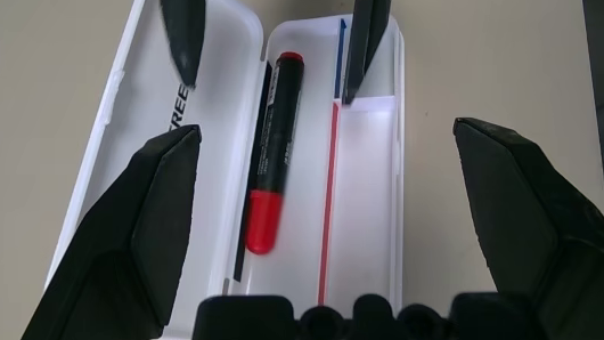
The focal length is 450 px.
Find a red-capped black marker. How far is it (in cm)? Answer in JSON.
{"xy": [272, 153], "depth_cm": 25.8}
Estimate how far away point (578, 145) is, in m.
0.227
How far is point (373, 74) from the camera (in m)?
0.278
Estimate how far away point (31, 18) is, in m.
0.404
